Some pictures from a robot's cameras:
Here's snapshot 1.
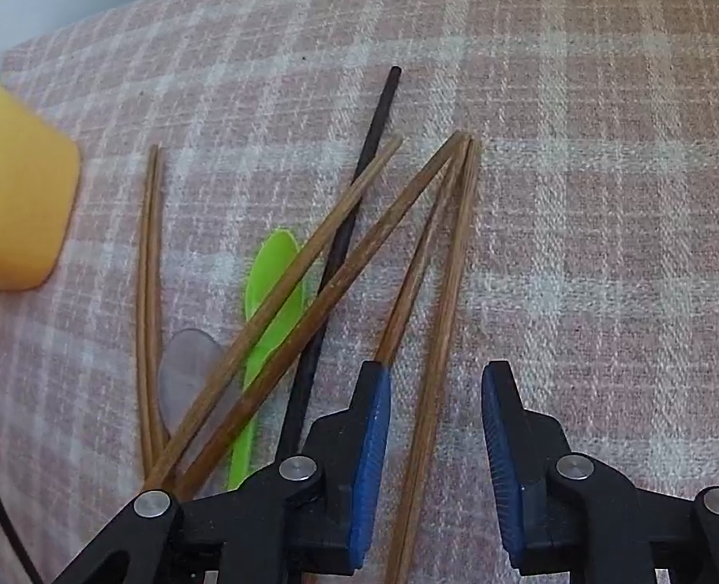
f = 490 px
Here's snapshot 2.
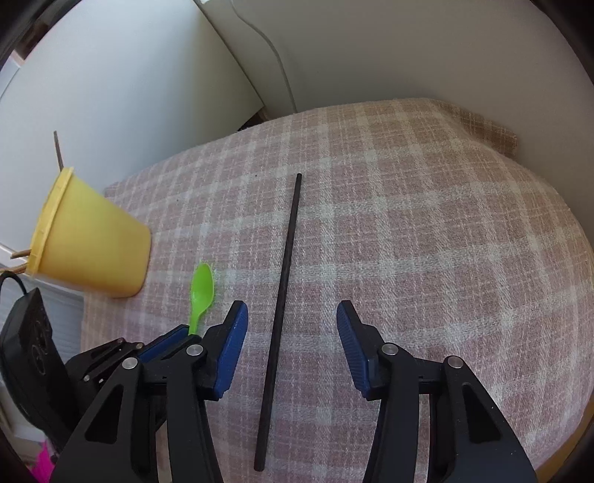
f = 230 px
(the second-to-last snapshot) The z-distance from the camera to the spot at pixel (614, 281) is 12.8 cm.
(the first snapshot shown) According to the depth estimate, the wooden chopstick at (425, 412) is 14.1 cm from the camera.
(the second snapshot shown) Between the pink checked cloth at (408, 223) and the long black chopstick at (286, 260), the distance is 9.0 cm.
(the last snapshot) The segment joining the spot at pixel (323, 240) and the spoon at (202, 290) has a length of 10.4 cm.
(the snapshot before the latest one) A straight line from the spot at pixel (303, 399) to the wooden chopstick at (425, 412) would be 4.1 cm long.
